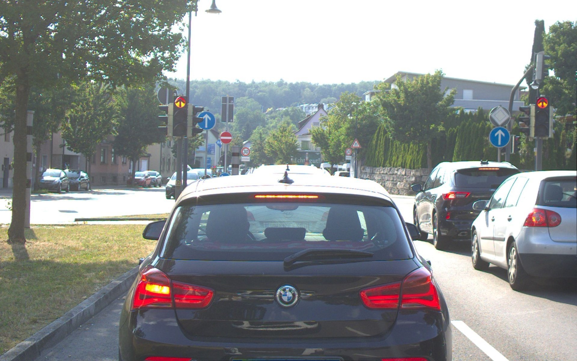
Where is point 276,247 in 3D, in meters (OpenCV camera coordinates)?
(-0.05, 0.37, 5.44)

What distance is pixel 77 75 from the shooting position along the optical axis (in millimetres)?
16009

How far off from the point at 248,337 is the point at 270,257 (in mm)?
493

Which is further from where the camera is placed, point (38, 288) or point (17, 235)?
point (17, 235)

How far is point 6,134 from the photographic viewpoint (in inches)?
2625

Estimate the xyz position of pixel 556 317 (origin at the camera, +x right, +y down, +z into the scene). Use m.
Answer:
(2.73, 1.41, 10.41)

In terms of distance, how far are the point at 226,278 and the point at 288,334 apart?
418 mm

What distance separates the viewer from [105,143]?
79.0 meters

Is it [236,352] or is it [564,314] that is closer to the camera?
[236,352]

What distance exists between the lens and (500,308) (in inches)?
441

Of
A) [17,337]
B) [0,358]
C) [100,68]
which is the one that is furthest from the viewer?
[100,68]

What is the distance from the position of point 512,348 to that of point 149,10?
10.2 m

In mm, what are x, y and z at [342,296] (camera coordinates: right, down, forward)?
(263, 561, 4866)

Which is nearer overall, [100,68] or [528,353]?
[528,353]

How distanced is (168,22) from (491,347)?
36.8ft

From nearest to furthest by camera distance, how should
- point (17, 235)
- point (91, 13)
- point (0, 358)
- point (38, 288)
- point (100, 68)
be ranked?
1. point (0, 358)
2. point (38, 288)
3. point (91, 13)
4. point (100, 68)
5. point (17, 235)

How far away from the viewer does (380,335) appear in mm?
4878

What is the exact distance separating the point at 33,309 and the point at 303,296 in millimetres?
5579

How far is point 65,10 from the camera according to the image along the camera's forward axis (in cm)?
1498

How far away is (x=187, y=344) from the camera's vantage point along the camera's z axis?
16.0 feet

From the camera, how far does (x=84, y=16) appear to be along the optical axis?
50.0ft

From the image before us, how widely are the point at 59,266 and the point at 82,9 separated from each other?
379 cm

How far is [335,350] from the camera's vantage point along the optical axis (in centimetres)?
481
